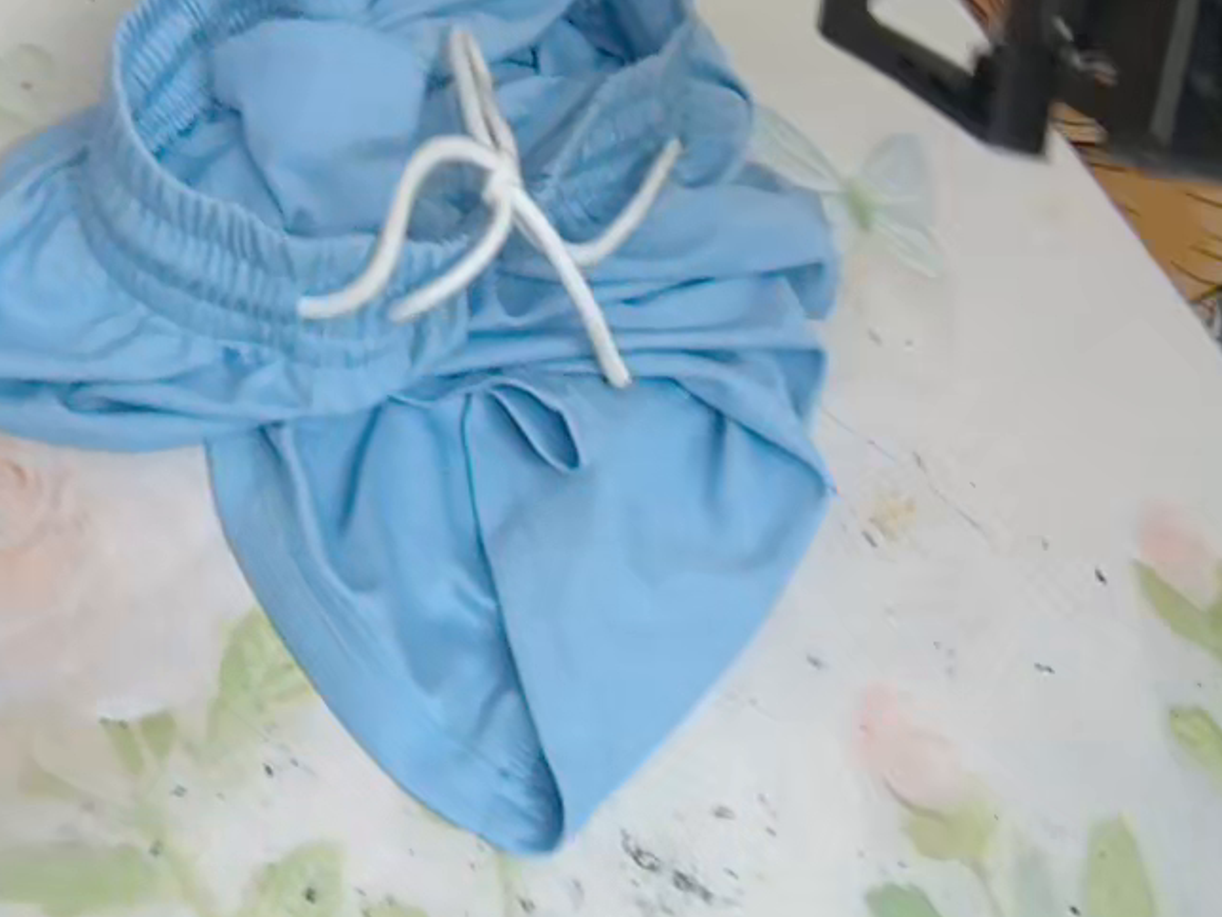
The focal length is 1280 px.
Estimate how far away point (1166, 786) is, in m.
0.47
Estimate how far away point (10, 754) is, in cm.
34.1
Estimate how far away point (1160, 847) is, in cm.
45.7
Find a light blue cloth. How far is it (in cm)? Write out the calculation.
Location: (517, 542)
Edge pixels: (123, 23), (786, 576)
Size in pixels = √((786 − 123)² + (576 − 23)²) = 863 px
Actual size ≈ 28.0 cm
Distance = focal length × actual size ÷ size in pixels = 1280 × 28.0 ÷ 863 = 41.5 cm
